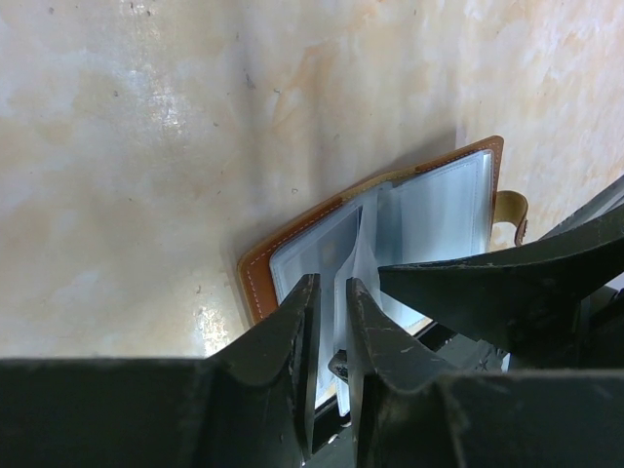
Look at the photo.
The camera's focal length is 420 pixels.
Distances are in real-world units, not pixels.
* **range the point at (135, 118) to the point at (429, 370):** 102 millimeters
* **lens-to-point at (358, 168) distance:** 188 millimeters
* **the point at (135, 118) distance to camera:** 120 millimeters
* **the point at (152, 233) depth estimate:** 136 millimeters
